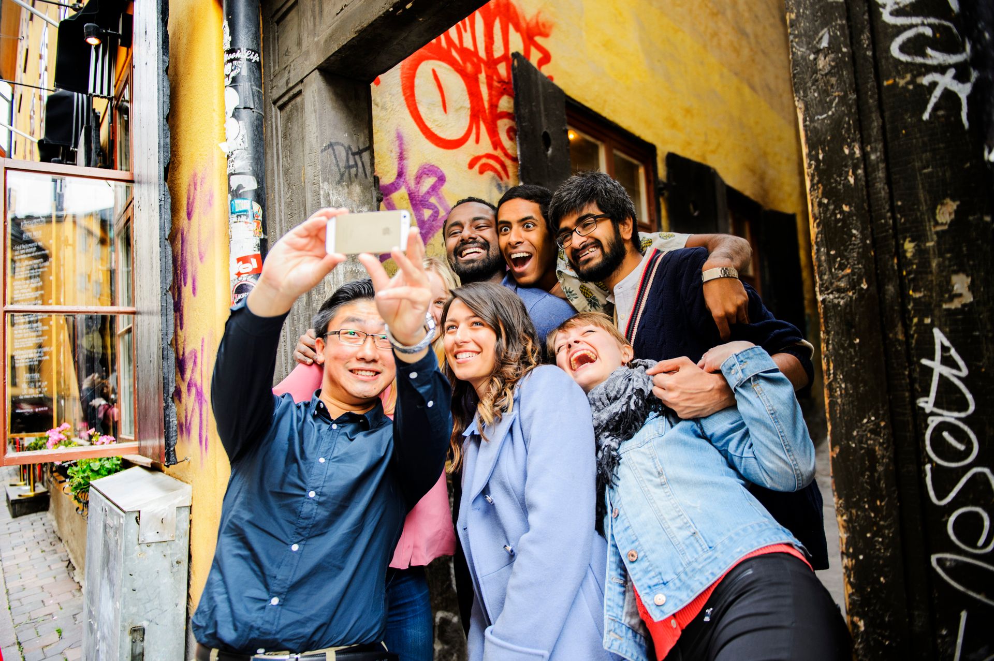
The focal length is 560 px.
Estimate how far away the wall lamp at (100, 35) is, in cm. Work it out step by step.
Endpoints: (83, 25), (118, 38)
Physical size ≈ 25.4 cm
Size in pixels = √((118 - 83)² + (38 - 25)²) = 37 px
Distance from the camera = focal length · physical size / size in pixels = 560 · 25.4 / 37 = 384.4 cm
